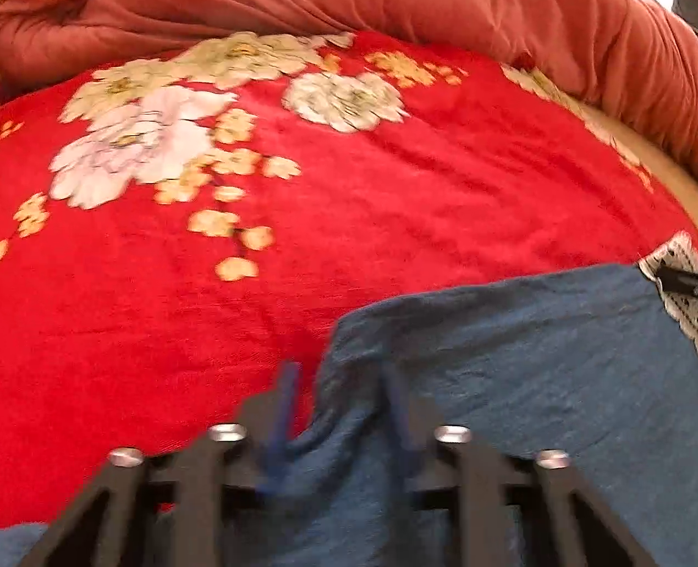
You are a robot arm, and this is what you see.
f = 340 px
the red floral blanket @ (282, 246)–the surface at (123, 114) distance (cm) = 22.9
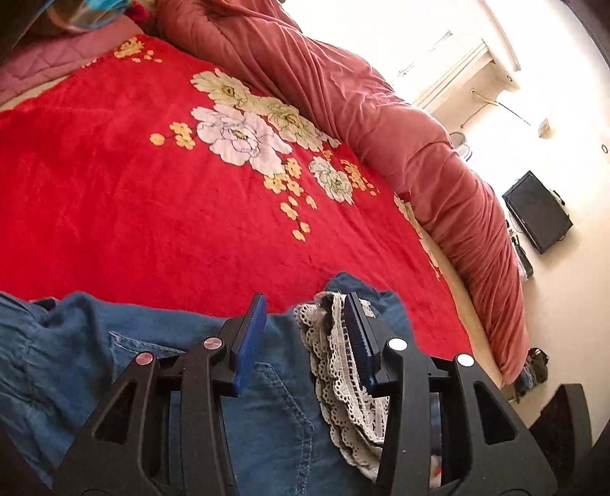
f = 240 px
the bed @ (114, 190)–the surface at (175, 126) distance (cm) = 12.4
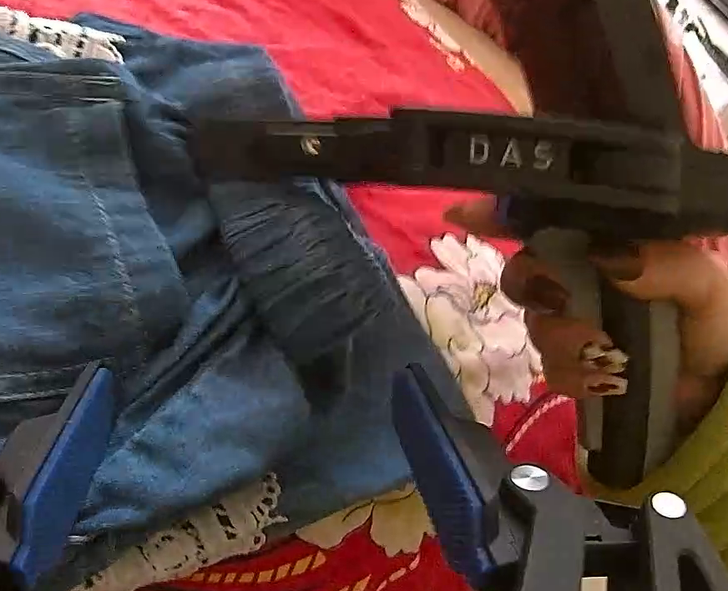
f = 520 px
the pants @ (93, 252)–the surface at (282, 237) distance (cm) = 5.0
